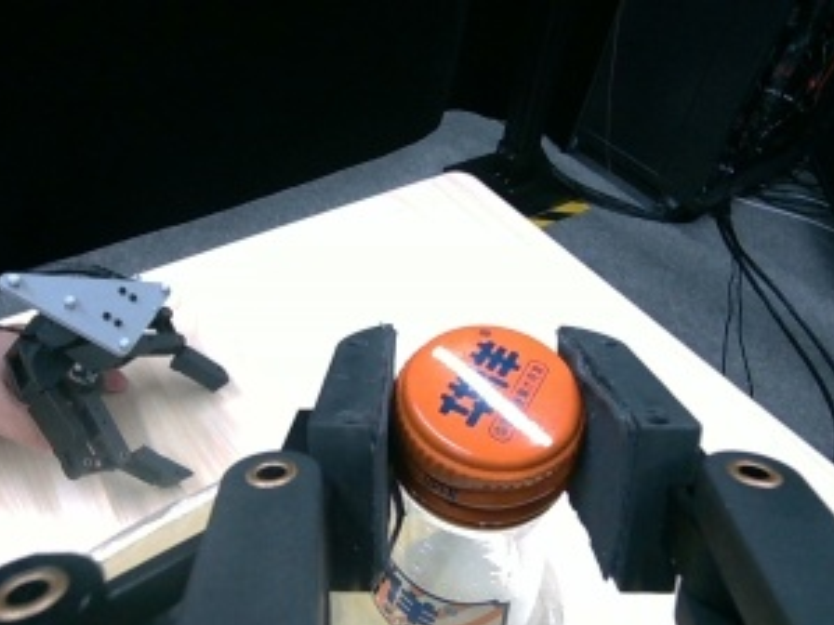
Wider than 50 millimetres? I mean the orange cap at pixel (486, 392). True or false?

False

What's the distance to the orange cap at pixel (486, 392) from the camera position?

8.6 centimetres

